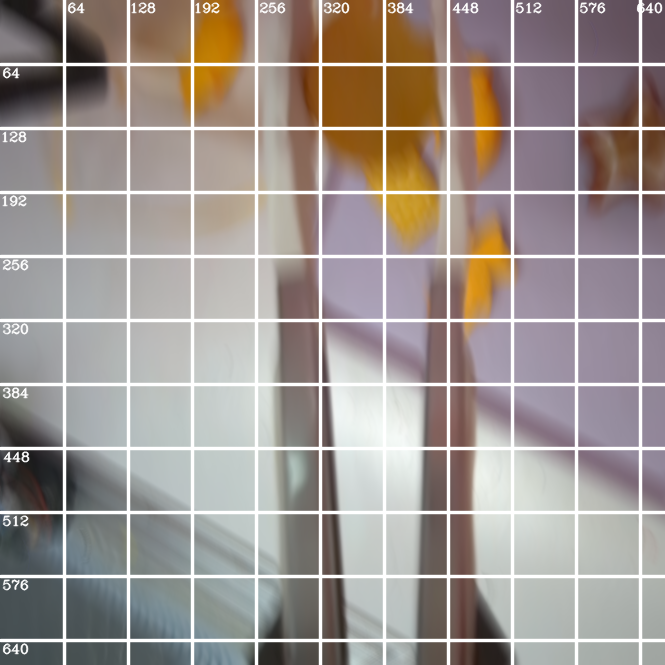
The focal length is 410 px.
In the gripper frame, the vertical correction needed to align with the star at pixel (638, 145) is 8.7 cm up.
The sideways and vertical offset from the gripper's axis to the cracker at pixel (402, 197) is 0.7 cm to the right and 6.1 cm up.
